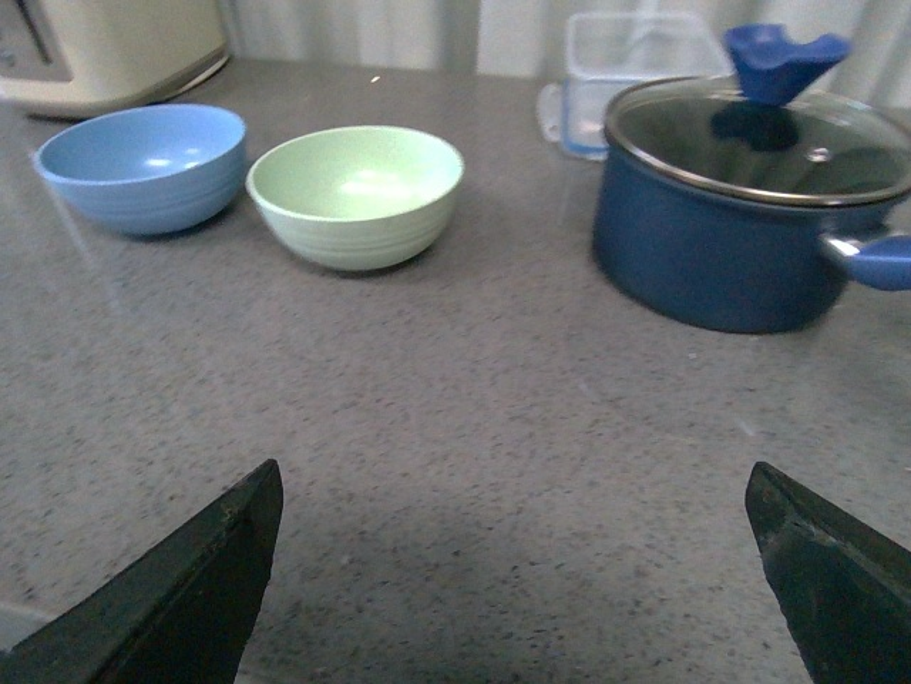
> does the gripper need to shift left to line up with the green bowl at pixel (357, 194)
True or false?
true
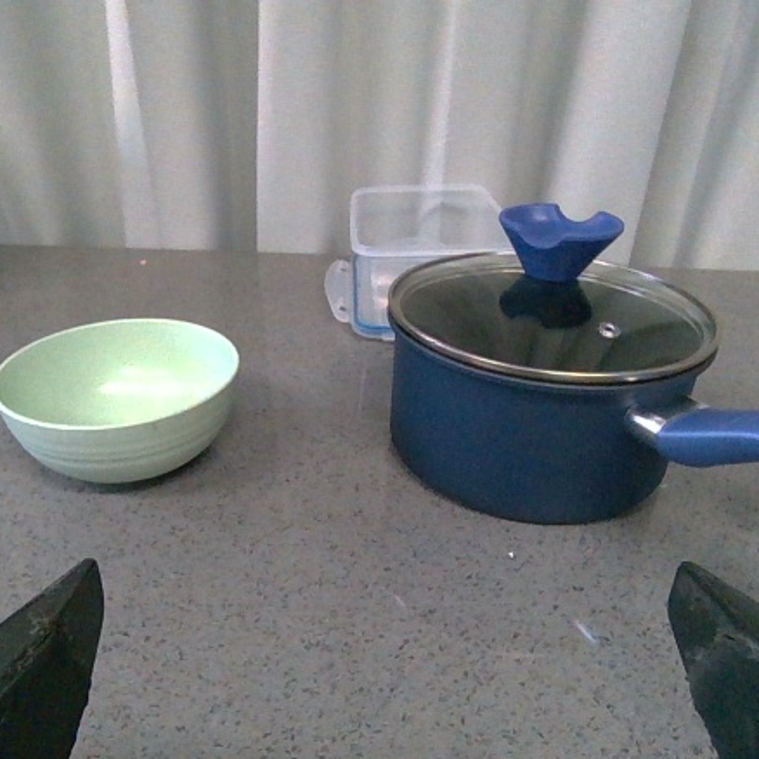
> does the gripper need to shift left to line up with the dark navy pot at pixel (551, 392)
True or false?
false
